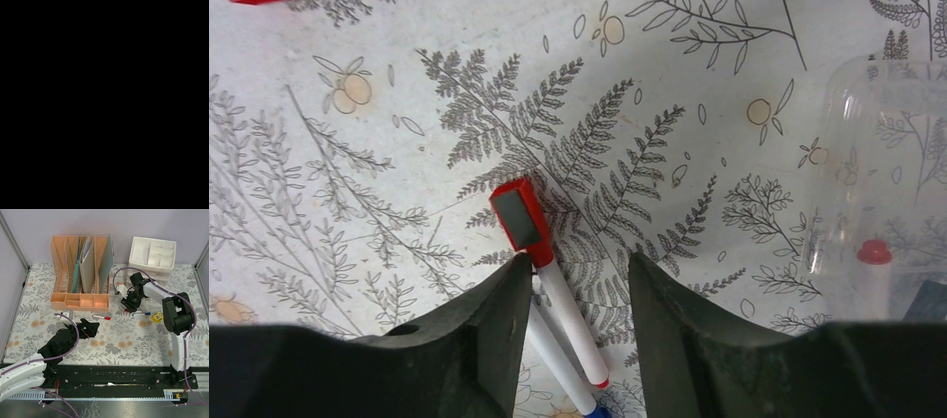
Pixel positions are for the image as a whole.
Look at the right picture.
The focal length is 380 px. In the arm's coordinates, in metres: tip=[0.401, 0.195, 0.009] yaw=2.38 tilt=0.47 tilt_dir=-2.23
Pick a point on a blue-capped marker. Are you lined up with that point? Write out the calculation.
Blue-capped marker: pixel (557, 366)
Spot straight below the gripper: (580, 253)
Error right in the picture ≈ -0.011 m
Error up in the picture ≈ -0.056 m
Picture right, in the arm's axes = (cos(yaw), sin(yaw)) = (cos(2.38), sin(2.38)) = (-0.724, 0.690)
Picture up, in the arm's axes = (-sin(yaw), cos(yaw)) = (-0.690, -0.724)
Move = error right × picture right + error up × picture up = -0.011 × (-0.724, 0.690) + (-0.056) × (-0.690, -0.724) = (0.047, 0.033) m
Target = tip + move = (0.401, 0.195) + (0.047, 0.033) = (0.448, 0.228) m
Length of the move = √(0.047² + 0.033²) = 0.057 m
Lined up (within 0.02 m)? 0.057 ≥ 0.02, so no
